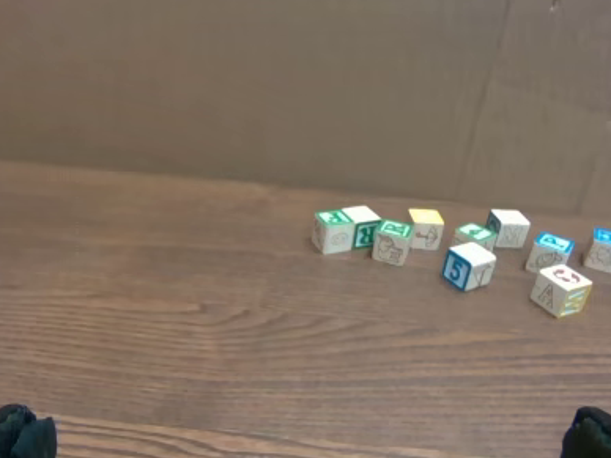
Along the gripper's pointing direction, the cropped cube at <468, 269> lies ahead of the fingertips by 0.317 m.
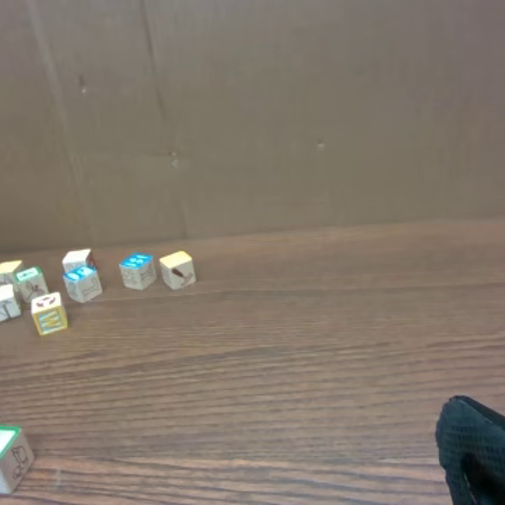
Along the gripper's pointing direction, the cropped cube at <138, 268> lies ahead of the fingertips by 0.401 m.
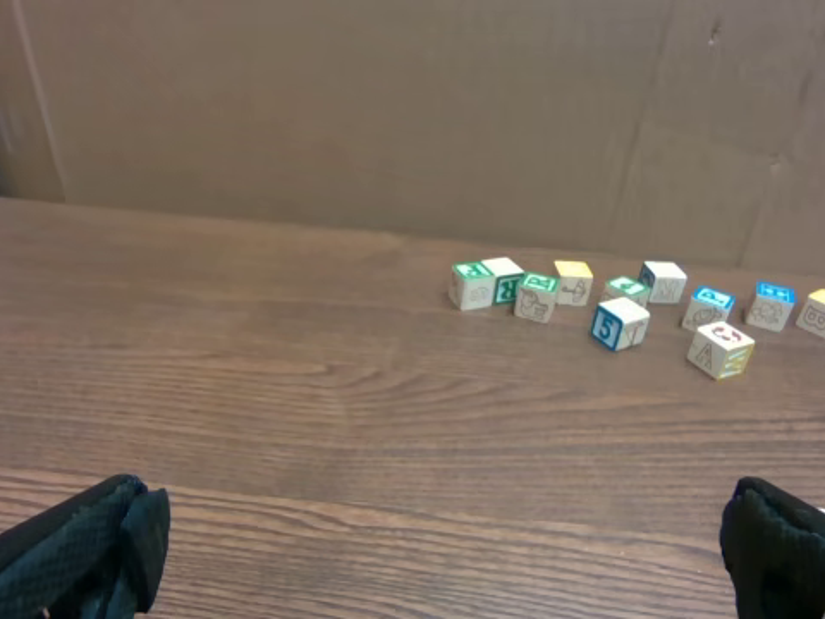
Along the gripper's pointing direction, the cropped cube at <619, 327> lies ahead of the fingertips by 0.317 m.
